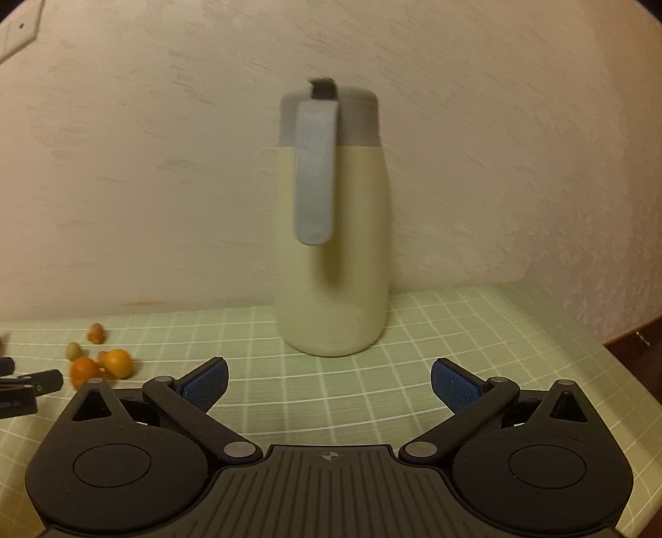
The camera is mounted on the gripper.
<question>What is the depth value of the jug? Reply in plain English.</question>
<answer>The camera is 219 millimetres from the jug.</answer>
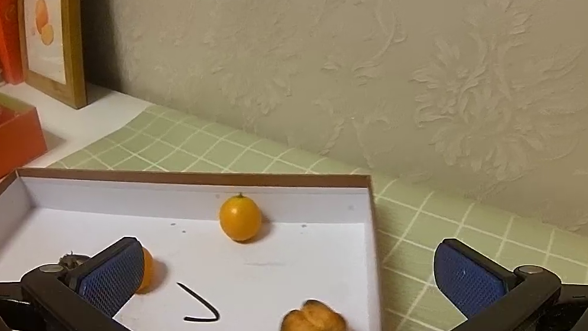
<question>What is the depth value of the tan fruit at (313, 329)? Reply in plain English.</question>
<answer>The camera is 227 millimetres from the tan fruit at (313, 329).</answer>
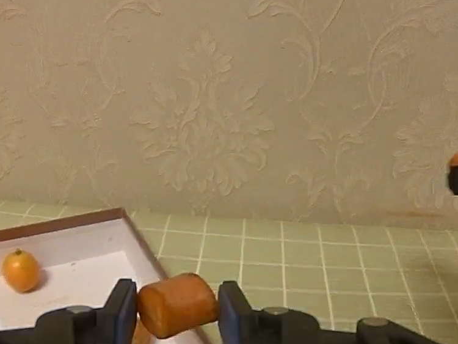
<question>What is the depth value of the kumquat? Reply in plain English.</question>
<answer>The camera is 349 millimetres from the kumquat.</answer>
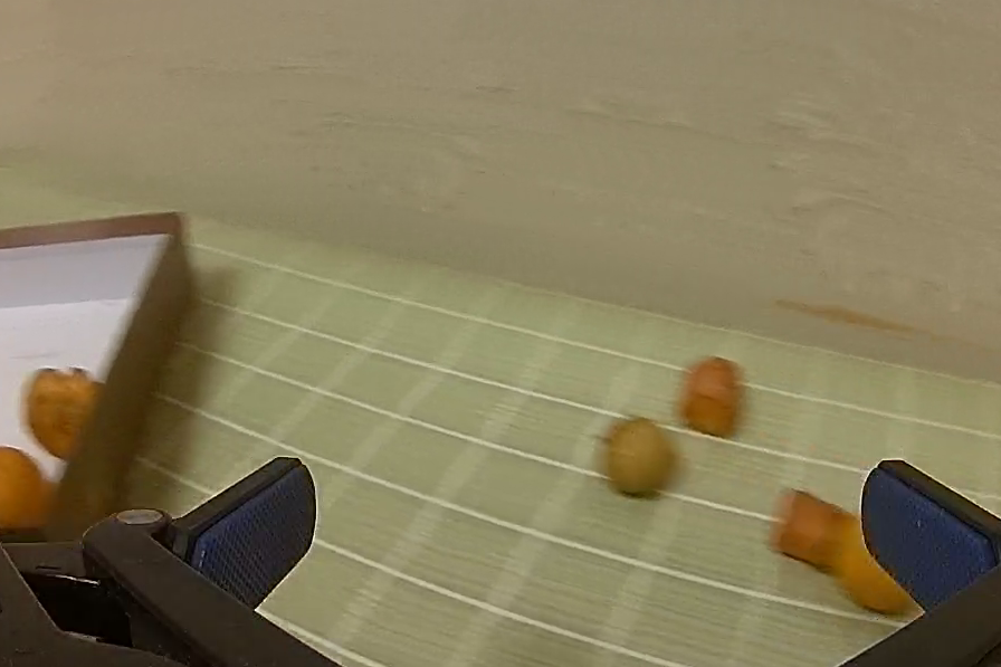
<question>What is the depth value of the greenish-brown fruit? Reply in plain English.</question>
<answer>The camera is 278 millimetres from the greenish-brown fruit.</answer>
